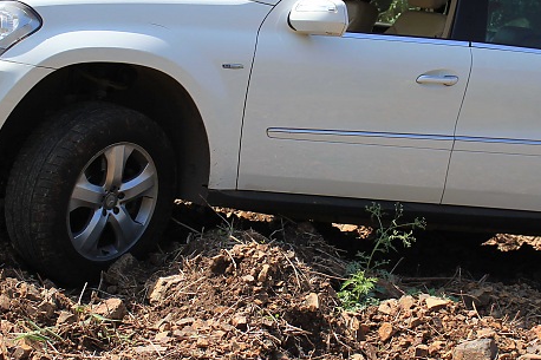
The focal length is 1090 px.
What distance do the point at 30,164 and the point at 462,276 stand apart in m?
2.67

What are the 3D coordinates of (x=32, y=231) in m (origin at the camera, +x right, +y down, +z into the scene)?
(-1.01, 0.22, 4.69)

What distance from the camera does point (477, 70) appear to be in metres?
5.52

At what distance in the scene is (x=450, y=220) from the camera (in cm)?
576

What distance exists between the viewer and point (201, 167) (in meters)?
5.18

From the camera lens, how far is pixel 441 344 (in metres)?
4.84

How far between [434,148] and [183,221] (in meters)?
1.37

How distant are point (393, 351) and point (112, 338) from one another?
123 centimetres

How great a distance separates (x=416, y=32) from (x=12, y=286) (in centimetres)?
249

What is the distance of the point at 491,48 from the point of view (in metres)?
5.59

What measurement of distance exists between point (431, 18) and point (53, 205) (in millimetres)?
2319

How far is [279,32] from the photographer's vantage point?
5127 mm

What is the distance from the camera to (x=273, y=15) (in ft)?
16.9

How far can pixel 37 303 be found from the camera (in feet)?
14.7

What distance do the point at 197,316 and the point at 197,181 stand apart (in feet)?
2.74

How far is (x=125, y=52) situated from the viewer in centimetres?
476

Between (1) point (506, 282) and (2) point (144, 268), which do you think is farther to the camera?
(1) point (506, 282)

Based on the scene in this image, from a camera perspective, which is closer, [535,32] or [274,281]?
[274,281]

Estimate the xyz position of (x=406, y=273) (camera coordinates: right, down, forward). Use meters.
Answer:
(0.77, 0.53, 6.17)

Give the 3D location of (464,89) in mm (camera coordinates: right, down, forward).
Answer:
(985, -461, 5496)

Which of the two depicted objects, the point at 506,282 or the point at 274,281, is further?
the point at 506,282
